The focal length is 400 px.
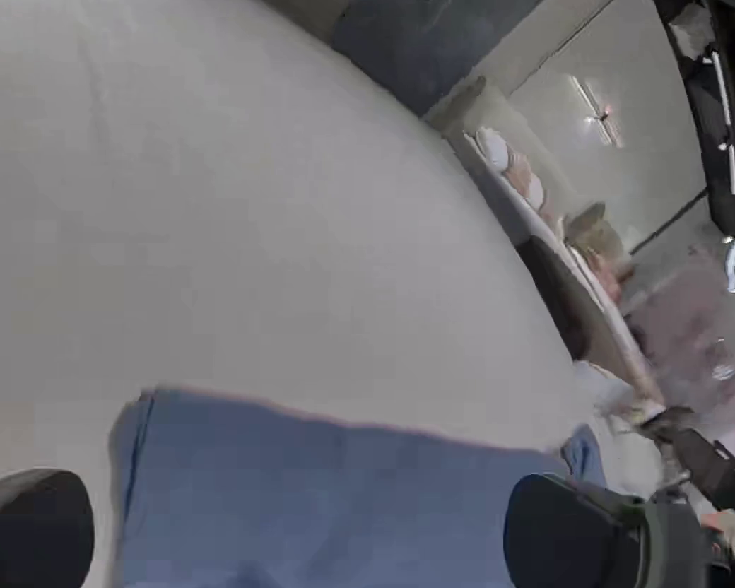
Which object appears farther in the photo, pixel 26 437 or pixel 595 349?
pixel 595 349

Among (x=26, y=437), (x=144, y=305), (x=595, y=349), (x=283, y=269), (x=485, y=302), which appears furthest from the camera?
(x=595, y=349)

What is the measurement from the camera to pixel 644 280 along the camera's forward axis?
588.5 cm

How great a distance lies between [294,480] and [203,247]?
0.552 feet

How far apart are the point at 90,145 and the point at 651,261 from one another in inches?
282.10

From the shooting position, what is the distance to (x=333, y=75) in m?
0.923

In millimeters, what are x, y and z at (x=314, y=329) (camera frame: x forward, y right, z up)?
(302, -40, -27)

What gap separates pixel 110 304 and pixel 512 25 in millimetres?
3474

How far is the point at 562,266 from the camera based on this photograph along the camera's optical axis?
2172 mm

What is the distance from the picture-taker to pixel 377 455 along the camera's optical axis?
0.263 m

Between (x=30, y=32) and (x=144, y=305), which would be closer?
(x=144, y=305)

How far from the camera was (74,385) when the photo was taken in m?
0.150

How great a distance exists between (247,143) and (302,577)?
0.393 metres

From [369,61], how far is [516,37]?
1.238 metres

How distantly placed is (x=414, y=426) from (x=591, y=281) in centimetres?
466.2

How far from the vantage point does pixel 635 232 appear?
485.2cm

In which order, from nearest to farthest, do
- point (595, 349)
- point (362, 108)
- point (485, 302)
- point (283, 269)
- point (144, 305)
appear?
point (144, 305)
point (283, 269)
point (485, 302)
point (362, 108)
point (595, 349)

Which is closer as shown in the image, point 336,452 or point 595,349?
point 336,452

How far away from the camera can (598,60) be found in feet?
9.494

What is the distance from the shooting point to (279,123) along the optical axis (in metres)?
0.491

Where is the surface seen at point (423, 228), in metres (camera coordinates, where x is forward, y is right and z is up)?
(0.630, 0.090, 0.102)

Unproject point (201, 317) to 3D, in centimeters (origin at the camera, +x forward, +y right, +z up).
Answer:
(23.1, -10.1, -1.5)

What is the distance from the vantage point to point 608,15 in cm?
255.8
